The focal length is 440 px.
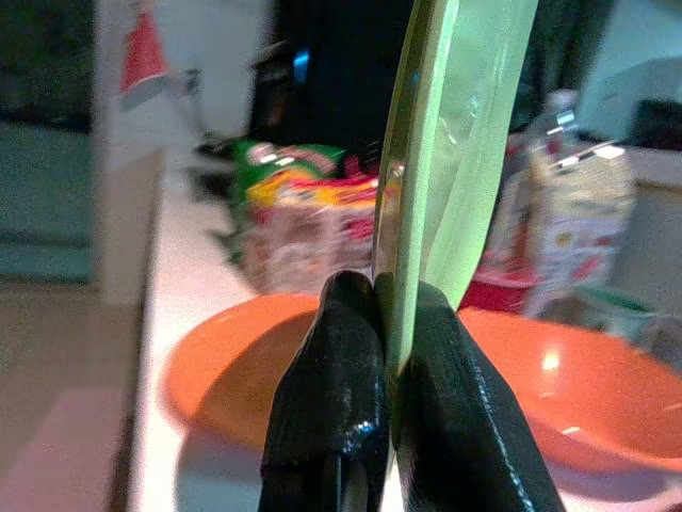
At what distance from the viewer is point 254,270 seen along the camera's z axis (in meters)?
0.494

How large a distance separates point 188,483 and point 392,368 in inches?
8.21

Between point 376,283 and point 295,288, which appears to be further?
point 295,288

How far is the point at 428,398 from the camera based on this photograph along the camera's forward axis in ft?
0.203

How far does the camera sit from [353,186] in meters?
0.524

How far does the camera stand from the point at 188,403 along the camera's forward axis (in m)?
0.268

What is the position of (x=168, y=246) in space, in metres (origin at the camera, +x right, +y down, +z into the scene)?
(-0.241, -0.012, 0.594)

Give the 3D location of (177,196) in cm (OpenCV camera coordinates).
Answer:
(-34.1, -12.0, 88.2)

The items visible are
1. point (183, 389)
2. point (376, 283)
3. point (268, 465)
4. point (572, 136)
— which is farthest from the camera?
point (572, 136)

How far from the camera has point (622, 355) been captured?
1.257 feet

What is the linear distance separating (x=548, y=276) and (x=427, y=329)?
0.491 m

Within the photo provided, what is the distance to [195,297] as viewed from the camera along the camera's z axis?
45.8cm

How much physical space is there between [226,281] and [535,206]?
374 millimetres

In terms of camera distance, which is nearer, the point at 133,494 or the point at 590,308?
the point at 133,494

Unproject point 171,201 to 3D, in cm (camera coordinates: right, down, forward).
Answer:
(-33.9, -10.7, 84.5)

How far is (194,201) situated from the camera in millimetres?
880

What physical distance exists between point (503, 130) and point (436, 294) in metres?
0.153

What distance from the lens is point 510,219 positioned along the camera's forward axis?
1.737ft

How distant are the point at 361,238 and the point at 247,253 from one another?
135 millimetres

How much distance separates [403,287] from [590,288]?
510 mm

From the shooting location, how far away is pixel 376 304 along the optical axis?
0.079 metres

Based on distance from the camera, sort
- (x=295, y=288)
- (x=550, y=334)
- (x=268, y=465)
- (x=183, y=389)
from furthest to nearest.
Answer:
(x=295, y=288) > (x=550, y=334) > (x=183, y=389) > (x=268, y=465)

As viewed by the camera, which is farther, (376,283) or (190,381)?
(190,381)
